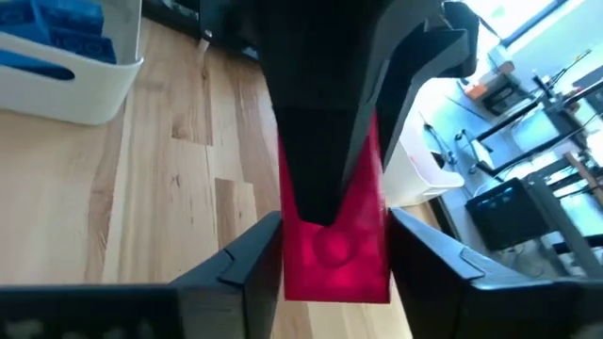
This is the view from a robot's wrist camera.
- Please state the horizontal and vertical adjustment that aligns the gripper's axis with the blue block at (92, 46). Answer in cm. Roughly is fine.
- Left by 21 cm, up by 7 cm
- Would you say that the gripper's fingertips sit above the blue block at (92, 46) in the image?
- No
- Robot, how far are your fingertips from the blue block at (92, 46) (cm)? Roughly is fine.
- About 29 cm
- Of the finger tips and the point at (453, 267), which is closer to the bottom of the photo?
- The point at (453, 267)
